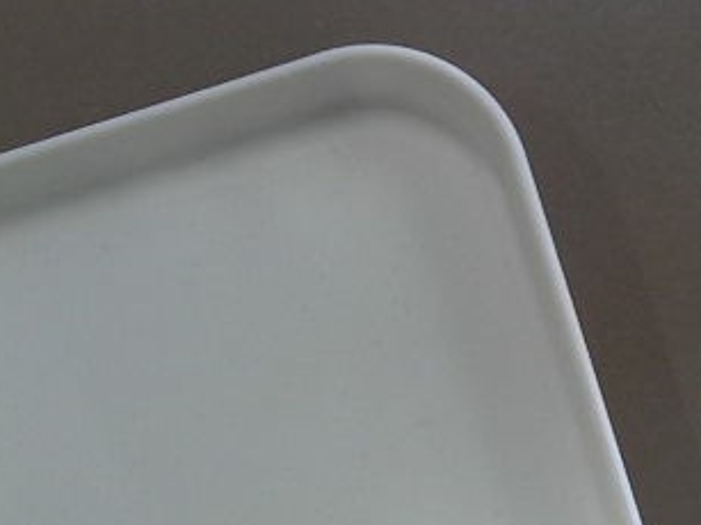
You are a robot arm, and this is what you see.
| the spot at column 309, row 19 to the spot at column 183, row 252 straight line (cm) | 6.0 |
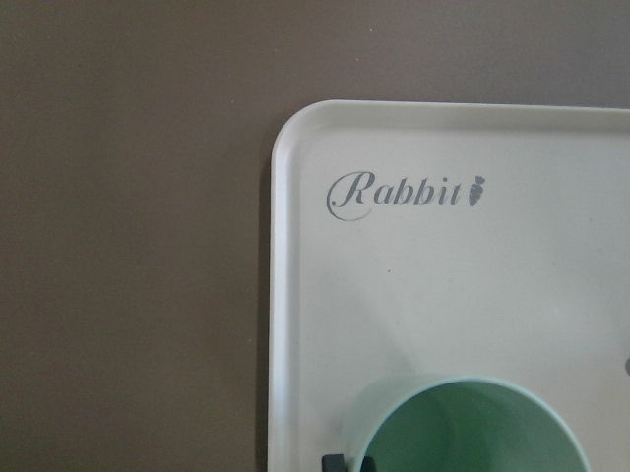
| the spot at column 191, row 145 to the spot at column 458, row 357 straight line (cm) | 18.0 |
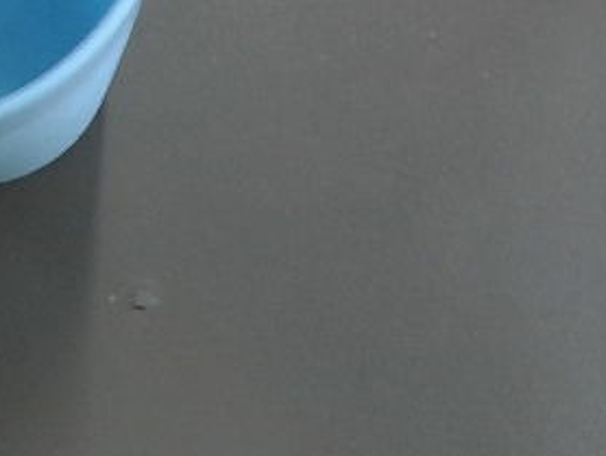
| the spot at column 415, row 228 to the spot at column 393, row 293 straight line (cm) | 1.5 |
